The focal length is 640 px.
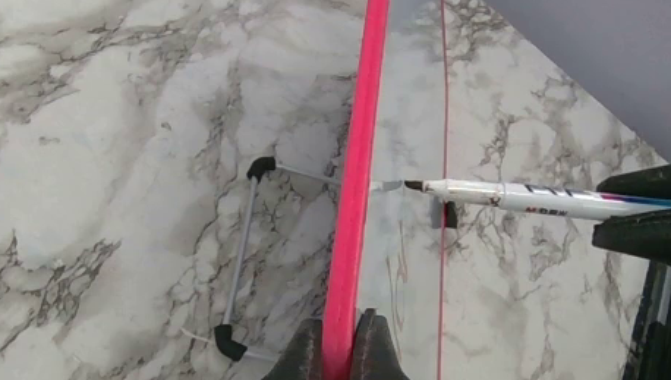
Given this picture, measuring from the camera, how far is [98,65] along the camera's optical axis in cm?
47.2

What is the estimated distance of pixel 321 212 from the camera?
1.593 ft

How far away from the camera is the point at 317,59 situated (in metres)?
0.582

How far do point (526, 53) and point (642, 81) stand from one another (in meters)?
0.153

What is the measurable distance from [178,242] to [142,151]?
72 millimetres

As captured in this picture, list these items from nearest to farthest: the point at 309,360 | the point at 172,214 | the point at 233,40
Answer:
the point at 309,360
the point at 172,214
the point at 233,40

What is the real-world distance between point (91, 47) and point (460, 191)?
0.350m

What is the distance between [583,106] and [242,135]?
17.83 inches

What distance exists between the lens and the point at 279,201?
0.472 metres

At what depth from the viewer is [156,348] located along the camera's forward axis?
14.59 inches

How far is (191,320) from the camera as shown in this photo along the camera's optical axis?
15.36 inches

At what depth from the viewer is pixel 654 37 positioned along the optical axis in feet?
2.422

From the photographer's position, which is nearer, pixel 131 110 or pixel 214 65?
pixel 131 110

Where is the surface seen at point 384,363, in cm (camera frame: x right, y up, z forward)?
(0.9, -3.0, 10.8)

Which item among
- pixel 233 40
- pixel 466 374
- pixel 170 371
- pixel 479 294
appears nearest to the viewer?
pixel 170 371

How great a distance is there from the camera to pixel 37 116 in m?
0.426

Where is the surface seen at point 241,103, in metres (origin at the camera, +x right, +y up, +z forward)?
(-0.073, 0.066, 0.511)

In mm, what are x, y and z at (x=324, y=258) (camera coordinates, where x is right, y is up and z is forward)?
(-8, -51, 462)

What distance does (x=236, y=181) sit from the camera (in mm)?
466

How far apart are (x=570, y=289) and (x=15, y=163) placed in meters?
0.451

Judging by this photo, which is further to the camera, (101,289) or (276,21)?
(276,21)

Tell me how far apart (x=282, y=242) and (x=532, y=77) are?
421 mm
